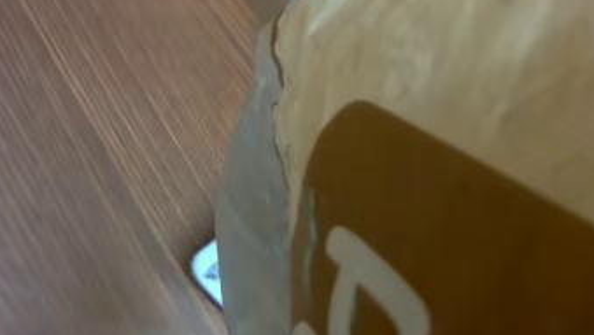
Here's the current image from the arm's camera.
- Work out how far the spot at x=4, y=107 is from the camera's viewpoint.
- 33.5 cm.
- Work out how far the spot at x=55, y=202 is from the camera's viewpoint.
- 32.9 cm.
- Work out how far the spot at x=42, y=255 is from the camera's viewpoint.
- 31.6 cm.
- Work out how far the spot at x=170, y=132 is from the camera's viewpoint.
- 38.1 cm.
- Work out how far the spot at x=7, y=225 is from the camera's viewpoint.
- 31.3 cm.
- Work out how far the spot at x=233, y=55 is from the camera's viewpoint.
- 43.2 cm.
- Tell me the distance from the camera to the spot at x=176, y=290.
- 34.3 cm.
